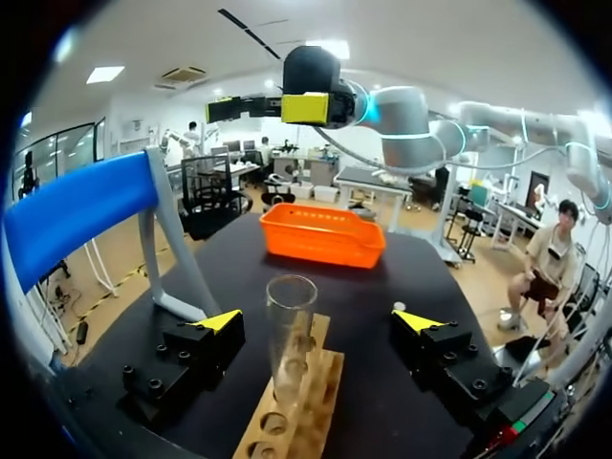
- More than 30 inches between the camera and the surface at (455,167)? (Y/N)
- Y
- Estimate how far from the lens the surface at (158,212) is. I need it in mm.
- 186 millimetres
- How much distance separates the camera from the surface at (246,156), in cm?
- 426.7 centimetres
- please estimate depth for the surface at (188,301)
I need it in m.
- 0.311 metres
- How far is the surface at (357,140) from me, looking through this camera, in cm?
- 452.6 centimetres
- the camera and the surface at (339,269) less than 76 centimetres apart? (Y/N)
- Y
